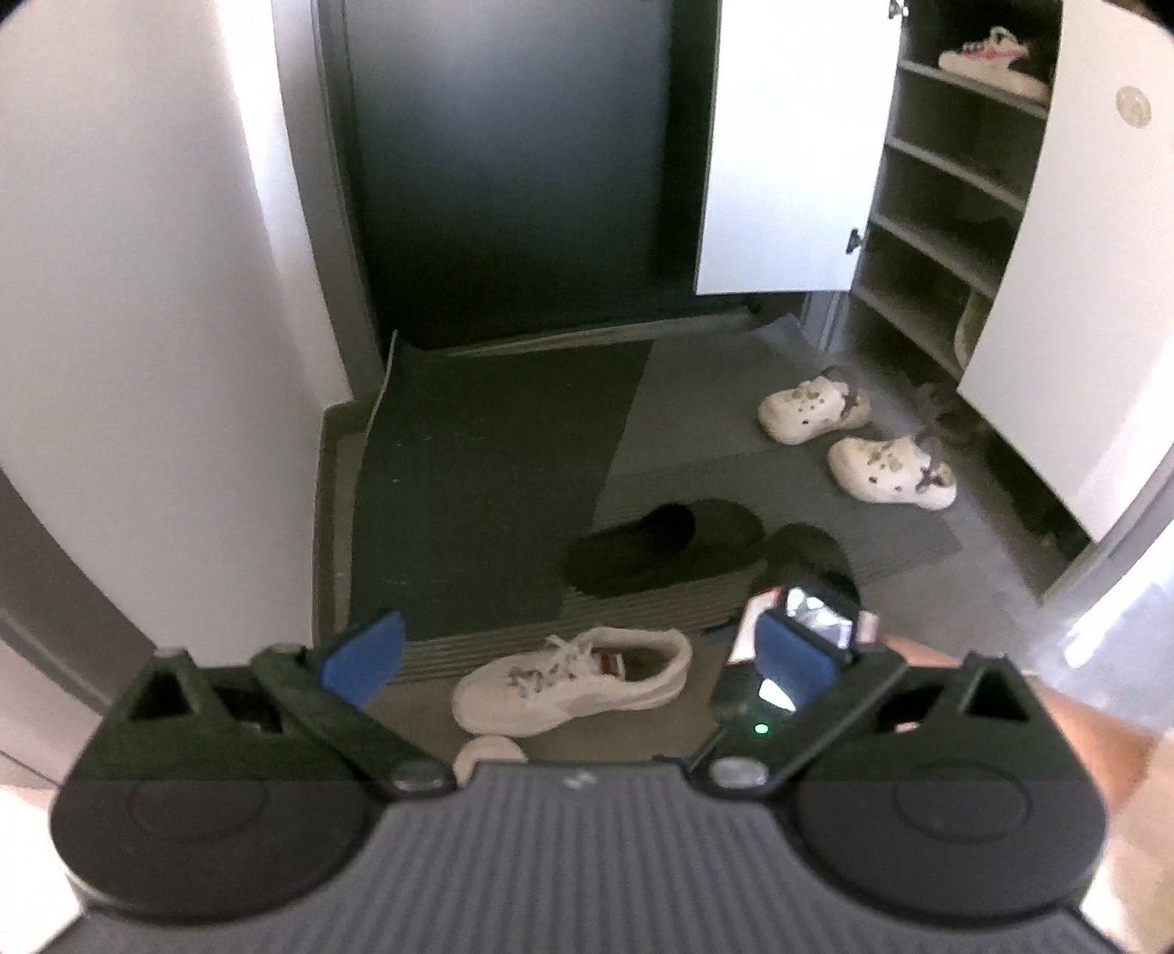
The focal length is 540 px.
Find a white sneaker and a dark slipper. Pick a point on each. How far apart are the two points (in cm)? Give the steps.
White sneaker: at (527, 693), depth ≈ 54.4 cm
Dark slipper: at (703, 538), depth ≈ 71.3 cm
Gap in the image plane ≈ 26.4 cm
Depth gap = 71.3 - 54.4 = 16.9 cm
Straight-line distance = √(gap in the image plane² + depth gap²) = √(26.4² + 16.9²) = 31.3 cm
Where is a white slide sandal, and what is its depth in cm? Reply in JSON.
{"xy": [821, 405], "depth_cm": 90.8}
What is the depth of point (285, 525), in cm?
59.6
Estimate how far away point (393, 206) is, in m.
0.89
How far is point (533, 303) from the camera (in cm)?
111.4
